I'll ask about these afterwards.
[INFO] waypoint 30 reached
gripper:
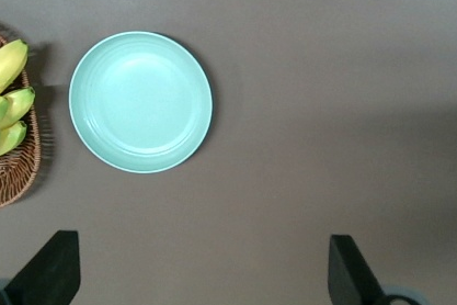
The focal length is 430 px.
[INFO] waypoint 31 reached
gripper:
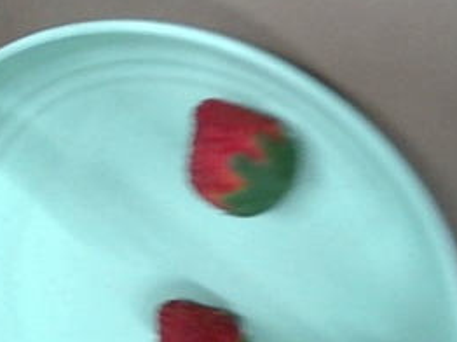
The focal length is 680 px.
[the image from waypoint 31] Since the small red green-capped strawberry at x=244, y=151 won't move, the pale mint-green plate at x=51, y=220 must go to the right in the image to meet it.
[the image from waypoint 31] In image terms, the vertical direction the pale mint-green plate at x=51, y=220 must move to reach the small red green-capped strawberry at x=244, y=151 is up.
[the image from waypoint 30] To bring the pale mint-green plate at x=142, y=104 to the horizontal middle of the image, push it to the right.
